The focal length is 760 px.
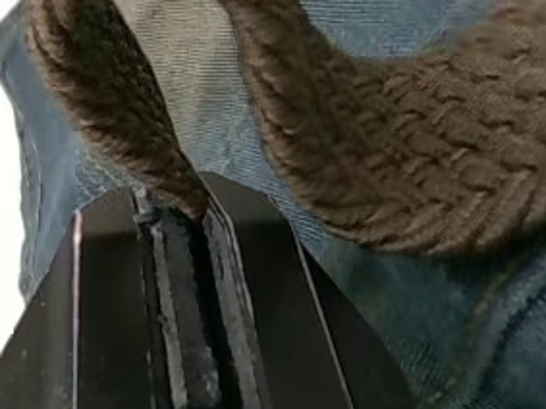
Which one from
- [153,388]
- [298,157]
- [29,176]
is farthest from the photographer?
[29,176]

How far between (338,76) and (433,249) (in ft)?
0.073

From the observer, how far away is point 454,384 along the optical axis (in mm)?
99

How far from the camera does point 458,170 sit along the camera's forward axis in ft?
0.289

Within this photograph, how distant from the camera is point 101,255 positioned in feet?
0.232

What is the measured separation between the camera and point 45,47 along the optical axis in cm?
6.4

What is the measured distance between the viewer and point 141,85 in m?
0.075

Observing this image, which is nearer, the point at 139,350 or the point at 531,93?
the point at 139,350

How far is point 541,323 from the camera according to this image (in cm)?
8.9

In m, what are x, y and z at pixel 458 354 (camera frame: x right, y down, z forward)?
(0.022, 0.018, 0.098)

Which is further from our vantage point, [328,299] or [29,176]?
[29,176]

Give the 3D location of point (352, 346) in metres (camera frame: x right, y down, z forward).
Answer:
(0.006, 0.012, 0.067)

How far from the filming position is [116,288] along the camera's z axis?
6.7cm

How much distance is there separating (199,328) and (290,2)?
0.029 meters

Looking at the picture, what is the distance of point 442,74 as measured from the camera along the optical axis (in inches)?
3.66

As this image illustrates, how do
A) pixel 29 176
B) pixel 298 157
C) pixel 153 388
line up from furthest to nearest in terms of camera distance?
pixel 29 176, pixel 298 157, pixel 153 388

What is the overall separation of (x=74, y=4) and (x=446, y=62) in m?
0.049

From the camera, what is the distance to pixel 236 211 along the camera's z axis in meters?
0.083

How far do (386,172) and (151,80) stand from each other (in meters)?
0.030

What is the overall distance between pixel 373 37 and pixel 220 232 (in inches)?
3.10

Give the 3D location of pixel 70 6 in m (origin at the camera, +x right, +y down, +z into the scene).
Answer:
(-0.017, -0.017, 0.062)
